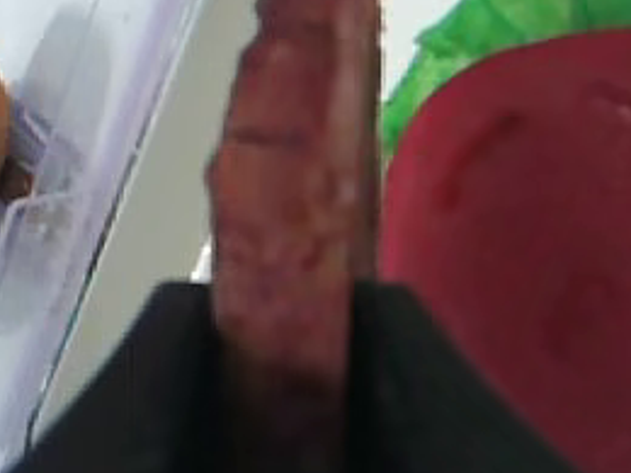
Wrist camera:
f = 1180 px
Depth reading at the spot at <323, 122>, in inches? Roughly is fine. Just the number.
4

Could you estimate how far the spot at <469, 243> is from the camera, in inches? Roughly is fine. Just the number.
7

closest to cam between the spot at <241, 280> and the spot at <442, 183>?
spot at <241, 280>

